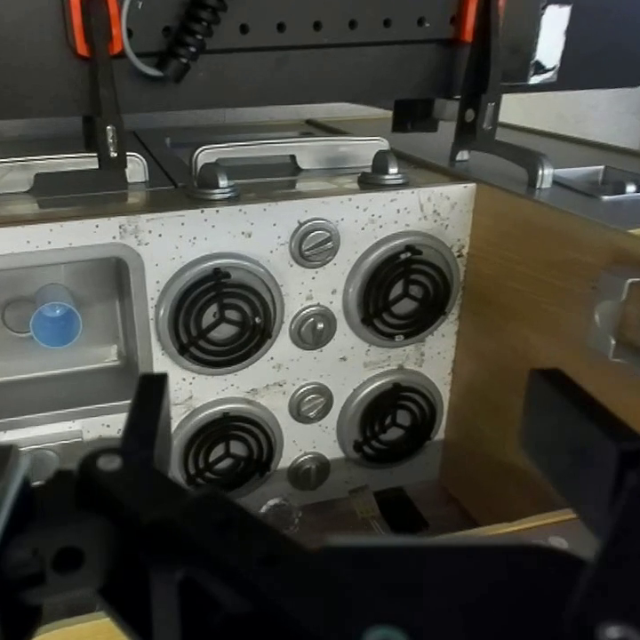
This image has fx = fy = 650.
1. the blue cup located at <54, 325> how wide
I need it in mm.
I'd say 44 millimetres.
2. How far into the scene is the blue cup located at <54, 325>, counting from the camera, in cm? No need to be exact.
62 centimetres or so.
